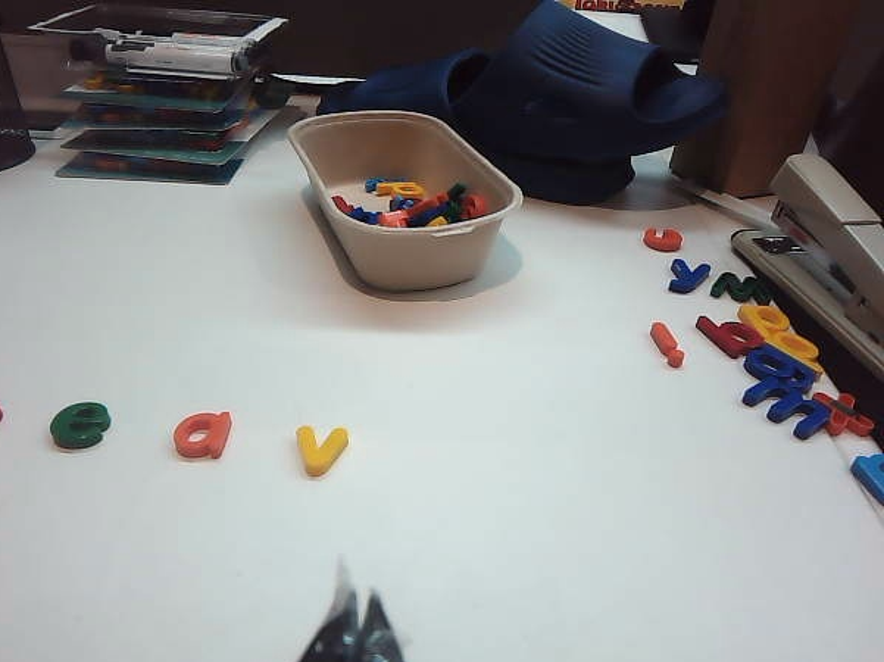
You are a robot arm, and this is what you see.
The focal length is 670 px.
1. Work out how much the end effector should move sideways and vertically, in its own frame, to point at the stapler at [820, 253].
Right: 23.6 cm and down: 7.6 cm.
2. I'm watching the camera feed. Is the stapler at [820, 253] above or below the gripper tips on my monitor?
Above.
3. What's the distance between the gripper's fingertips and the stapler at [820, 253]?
39.6 cm.
